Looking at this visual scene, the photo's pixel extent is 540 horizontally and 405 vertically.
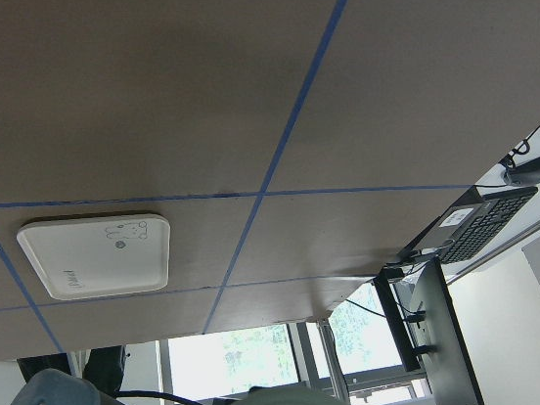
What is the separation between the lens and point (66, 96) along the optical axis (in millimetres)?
460

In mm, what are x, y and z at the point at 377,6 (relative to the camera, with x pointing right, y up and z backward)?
(103, 189, -443)

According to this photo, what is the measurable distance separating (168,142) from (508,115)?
47.4 centimetres

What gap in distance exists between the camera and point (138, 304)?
1.028 meters

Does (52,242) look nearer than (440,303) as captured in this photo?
Yes

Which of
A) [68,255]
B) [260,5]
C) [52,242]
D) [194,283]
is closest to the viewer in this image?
[260,5]

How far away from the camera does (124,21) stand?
0.400 m

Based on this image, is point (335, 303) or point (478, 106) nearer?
point (478, 106)

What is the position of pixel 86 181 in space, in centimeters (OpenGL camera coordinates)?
(-24.1, 2.8, -59.0)

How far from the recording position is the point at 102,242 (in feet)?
2.407

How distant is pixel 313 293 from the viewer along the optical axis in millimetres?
1210

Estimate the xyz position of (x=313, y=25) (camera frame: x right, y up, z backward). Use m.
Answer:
(0.042, 0.173, -0.448)

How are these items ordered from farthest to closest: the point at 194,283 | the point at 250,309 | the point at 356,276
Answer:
the point at 250,309, the point at 356,276, the point at 194,283

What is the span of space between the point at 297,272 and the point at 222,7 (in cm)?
72.8

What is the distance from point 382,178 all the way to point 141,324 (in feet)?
2.447

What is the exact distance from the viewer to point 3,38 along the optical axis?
15.31 inches

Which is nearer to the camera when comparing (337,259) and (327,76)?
(327,76)

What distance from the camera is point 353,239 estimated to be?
3.075ft

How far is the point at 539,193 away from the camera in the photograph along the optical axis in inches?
46.34

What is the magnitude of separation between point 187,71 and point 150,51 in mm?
45

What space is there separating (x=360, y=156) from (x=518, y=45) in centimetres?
23.5

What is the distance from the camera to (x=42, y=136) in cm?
50.1

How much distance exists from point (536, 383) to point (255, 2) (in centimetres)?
242.4
